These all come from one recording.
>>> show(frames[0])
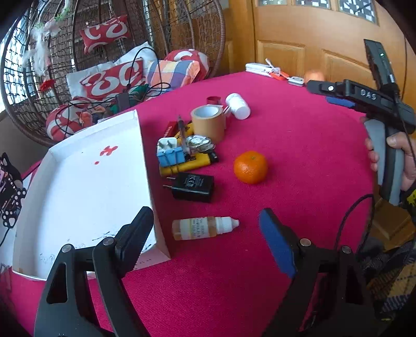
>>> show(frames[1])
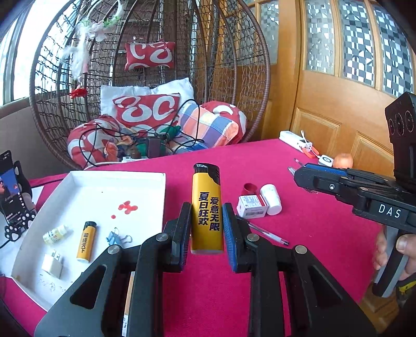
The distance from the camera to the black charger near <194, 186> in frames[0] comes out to 169 millimeters.
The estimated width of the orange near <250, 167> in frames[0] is 41 millimeters.
